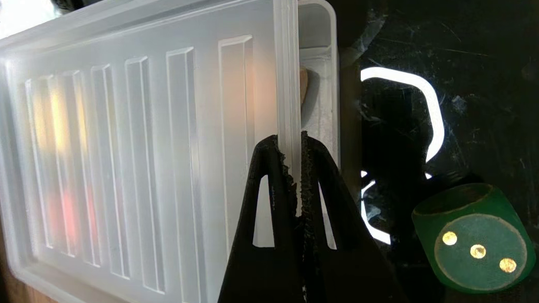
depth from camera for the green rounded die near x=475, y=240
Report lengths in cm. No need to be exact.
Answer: 17 cm.
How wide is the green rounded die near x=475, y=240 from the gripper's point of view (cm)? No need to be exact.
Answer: 5 cm.
